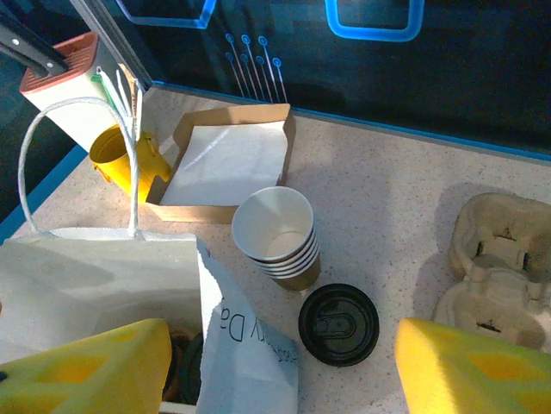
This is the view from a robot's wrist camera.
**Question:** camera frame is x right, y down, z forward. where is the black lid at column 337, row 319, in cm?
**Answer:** (7.1, 12.7, 39.2)

